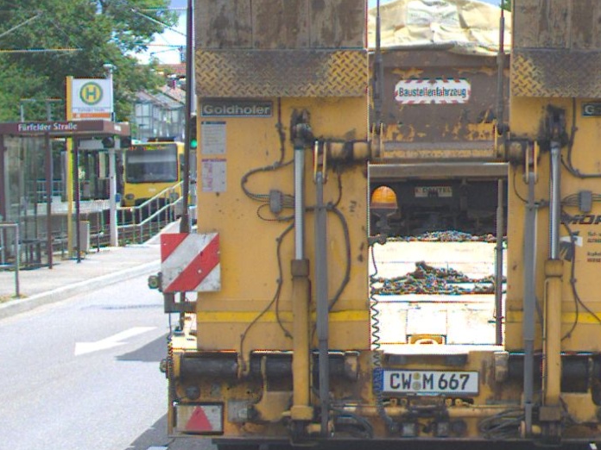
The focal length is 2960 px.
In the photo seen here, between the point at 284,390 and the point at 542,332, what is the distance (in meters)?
1.25

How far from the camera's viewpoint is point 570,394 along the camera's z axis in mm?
13875

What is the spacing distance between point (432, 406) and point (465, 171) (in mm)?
10940

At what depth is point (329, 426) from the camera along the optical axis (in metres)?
13.8

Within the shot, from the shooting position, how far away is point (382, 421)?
551 inches

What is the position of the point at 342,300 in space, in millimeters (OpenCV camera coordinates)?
(194, 352, 13823)

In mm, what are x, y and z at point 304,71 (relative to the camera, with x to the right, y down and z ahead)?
(19, -714, 13796)

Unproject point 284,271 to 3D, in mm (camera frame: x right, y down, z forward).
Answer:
(-76, 217, 13965)

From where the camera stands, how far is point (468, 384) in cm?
1412

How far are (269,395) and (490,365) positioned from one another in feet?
3.49

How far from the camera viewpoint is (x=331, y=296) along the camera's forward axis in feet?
45.6

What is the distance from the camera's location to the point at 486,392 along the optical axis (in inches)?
560

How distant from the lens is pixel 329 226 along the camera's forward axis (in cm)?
1393

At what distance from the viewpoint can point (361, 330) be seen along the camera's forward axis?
45.8 ft

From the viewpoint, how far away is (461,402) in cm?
1424
